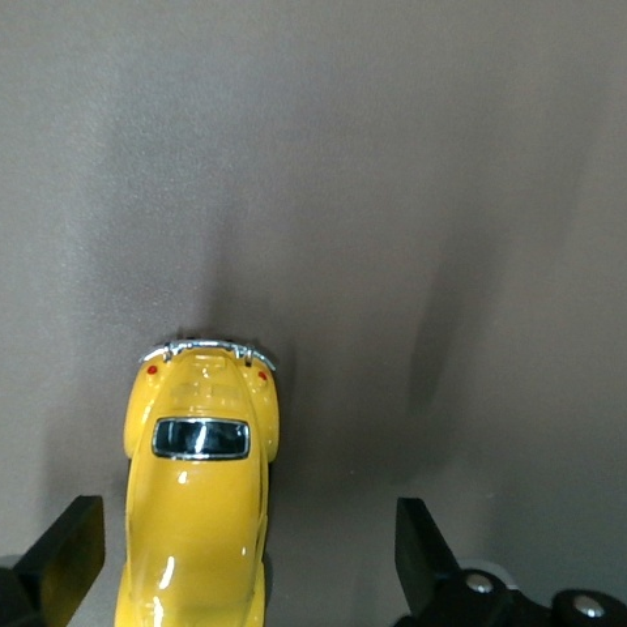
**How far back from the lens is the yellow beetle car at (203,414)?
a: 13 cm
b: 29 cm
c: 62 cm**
a

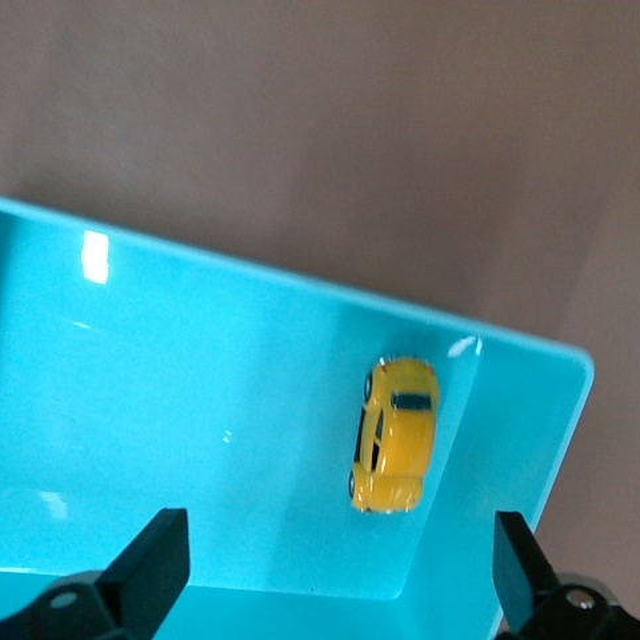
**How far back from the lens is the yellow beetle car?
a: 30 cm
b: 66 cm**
a

